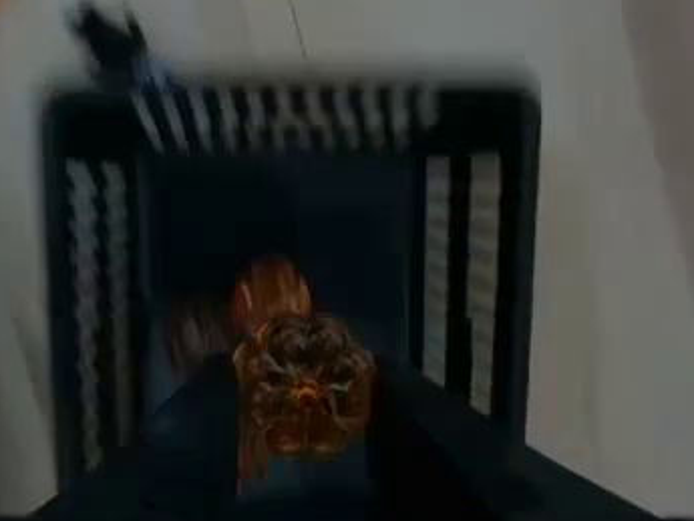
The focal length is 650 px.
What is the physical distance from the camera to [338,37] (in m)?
0.200

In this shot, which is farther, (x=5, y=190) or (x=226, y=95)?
(x=5, y=190)

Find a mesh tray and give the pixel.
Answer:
(477, 282)

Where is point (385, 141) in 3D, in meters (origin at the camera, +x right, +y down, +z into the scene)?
(0.009, -0.032, 0.182)

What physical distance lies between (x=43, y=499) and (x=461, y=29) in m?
0.198

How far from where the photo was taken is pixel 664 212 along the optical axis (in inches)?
8.92

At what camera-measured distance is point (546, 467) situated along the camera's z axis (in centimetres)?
7.2

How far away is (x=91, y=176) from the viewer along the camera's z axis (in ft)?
0.492

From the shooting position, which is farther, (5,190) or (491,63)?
(491,63)

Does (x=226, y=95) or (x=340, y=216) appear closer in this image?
(x=226, y=95)

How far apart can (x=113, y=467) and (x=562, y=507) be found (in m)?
0.043

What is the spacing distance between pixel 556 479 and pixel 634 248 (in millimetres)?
173

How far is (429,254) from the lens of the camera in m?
0.197

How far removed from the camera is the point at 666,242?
0.228 meters

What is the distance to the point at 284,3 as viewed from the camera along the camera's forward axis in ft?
0.642

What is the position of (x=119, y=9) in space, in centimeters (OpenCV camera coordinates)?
(-6.7, -7.5, 18.7)

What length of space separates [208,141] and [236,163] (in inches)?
0.81

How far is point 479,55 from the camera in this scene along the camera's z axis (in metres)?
0.209
